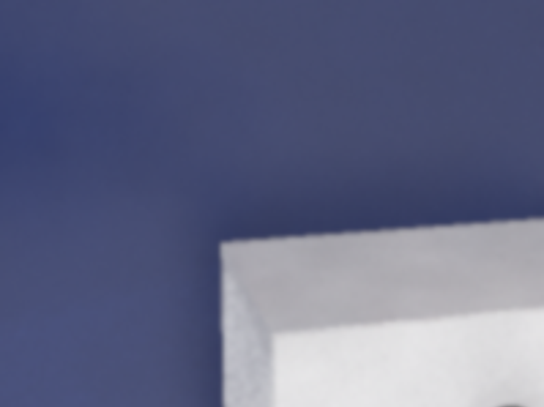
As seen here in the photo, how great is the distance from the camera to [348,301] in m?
0.257

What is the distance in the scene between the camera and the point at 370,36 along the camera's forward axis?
0.964 ft

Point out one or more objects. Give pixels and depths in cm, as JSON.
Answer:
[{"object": "box", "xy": [411, 383], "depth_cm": 24.9}]

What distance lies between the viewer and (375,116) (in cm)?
30.1

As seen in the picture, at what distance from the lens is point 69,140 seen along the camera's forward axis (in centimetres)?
28.3

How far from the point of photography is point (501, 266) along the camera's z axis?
281 millimetres

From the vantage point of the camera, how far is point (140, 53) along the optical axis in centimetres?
28.1

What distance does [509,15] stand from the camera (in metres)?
0.301
